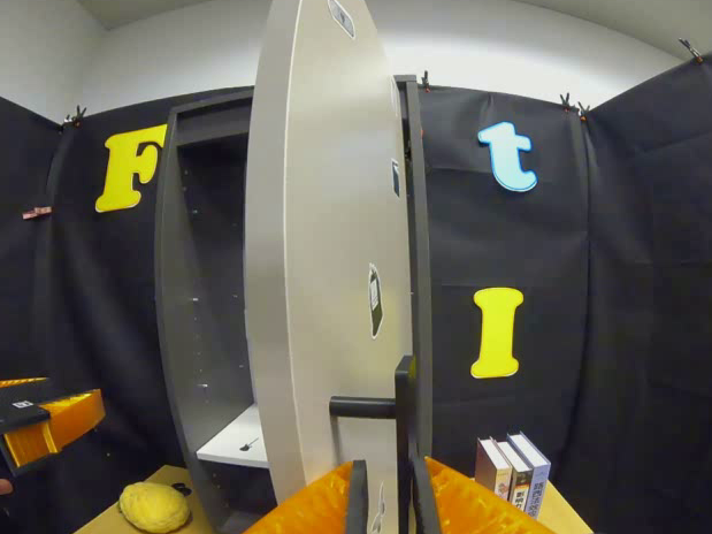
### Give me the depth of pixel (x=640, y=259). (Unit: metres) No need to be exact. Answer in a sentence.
I'd estimate 1.02 m.

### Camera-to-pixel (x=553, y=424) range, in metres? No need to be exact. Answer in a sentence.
The depth is 1.25 m.

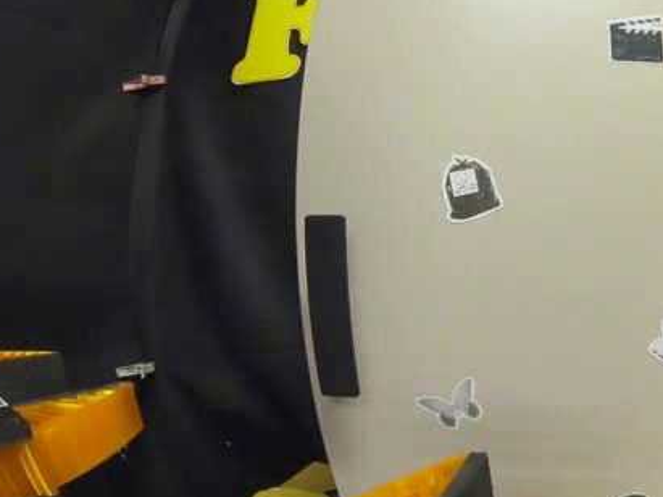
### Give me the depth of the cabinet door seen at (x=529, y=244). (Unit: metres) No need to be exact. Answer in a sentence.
I'd estimate 0.32 m.

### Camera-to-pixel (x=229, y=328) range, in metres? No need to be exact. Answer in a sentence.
The depth is 1.11 m.

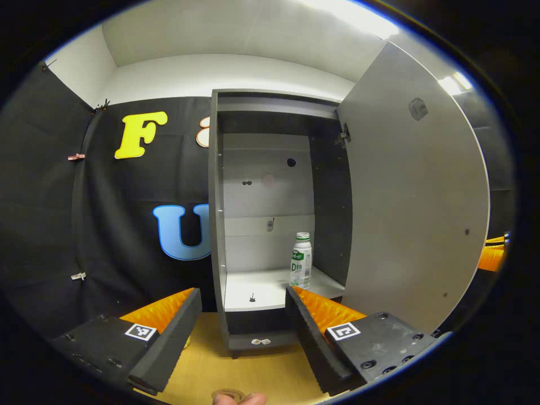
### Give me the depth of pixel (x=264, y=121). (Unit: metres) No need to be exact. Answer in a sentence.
I'd estimate 0.53 m.

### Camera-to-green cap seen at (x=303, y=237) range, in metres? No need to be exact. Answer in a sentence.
The depth is 0.49 m.

